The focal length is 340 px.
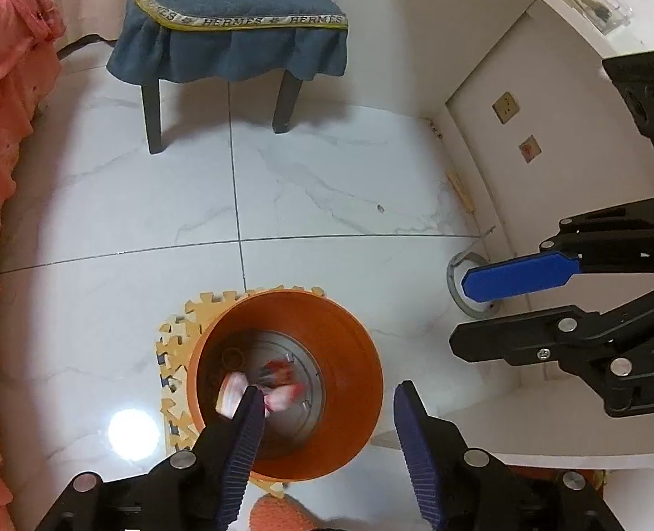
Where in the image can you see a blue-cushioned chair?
(230, 25)

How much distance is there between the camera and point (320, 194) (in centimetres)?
87.7

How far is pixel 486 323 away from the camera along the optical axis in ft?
0.40

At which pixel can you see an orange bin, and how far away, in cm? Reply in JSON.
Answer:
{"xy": [358, 354], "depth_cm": 41.7}

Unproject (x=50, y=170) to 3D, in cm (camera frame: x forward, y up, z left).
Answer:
(66.8, 28.7, 72.4)

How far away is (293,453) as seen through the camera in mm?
487

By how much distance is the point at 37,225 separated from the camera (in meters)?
0.61

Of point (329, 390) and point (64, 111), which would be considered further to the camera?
point (64, 111)

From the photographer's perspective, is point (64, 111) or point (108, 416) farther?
point (64, 111)

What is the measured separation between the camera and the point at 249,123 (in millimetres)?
910

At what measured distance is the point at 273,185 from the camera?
2.772ft

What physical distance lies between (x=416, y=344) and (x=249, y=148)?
66.3cm

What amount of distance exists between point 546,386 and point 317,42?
0.99 meters

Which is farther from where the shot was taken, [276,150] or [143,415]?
[276,150]

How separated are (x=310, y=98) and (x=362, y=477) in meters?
1.09

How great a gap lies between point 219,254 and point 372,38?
2.404 ft

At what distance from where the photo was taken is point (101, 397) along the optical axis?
532 mm

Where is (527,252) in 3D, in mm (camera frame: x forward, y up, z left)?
(882, 54, -582)

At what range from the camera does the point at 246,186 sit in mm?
820
